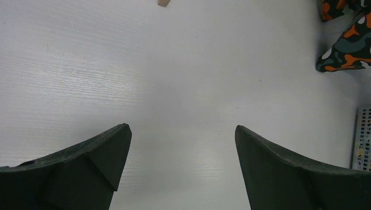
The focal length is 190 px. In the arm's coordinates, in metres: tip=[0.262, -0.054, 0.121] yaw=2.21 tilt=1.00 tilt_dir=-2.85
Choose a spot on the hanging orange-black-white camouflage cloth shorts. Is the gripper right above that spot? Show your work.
Hanging orange-black-white camouflage cloth shorts: at (346, 56)
Going straight down, the gripper lands at: (144, 121)
Gap right in the image ≈ 0.416 m
Gap up in the image ≈ 0.131 m
Image right, in the arm's axes = (cos(yaw), sin(yaw)) = (cos(2.21), sin(2.21)) = (-0.597, 0.803)
Image up, in the arm's axes = (-sin(yaw), cos(yaw)) = (-0.803, -0.597)
Move = gap right · image right + gap up · image up = 0.416 · (-0.597, 0.803) + 0.131 · (-0.803, -0.597) = (-0.354, 0.256) m
Goal = tip + move = (0.262, -0.054) + (-0.354, 0.256) = (-0.092, 0.202) m
Length of the move = √((-0.354)² + 0.256²) = 0.437 m
Lined up (within 0.02 m)? 0.437 ≥ 0.02, so no
